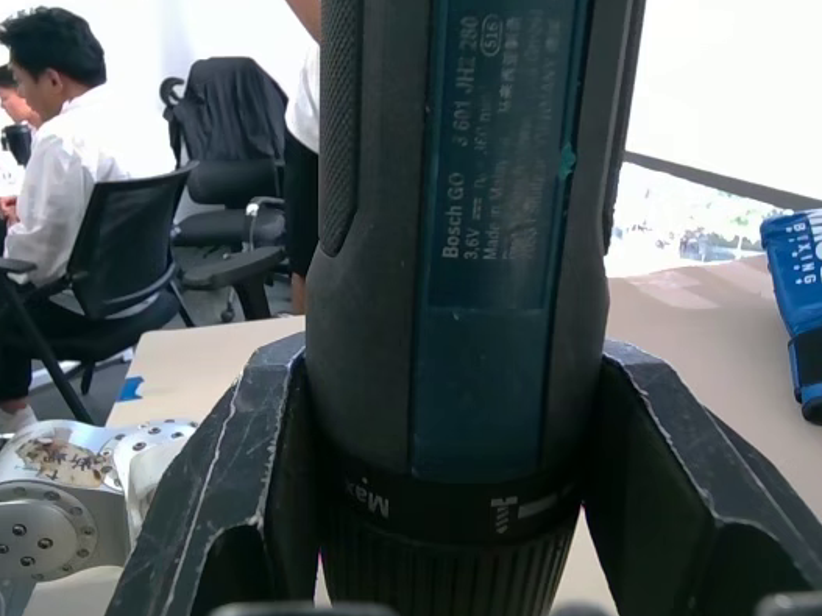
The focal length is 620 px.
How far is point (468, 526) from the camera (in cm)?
7.1
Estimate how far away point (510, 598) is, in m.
0.08
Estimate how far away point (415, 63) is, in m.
0.06
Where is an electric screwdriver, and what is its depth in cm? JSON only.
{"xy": [481, 27], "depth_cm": 5.7}
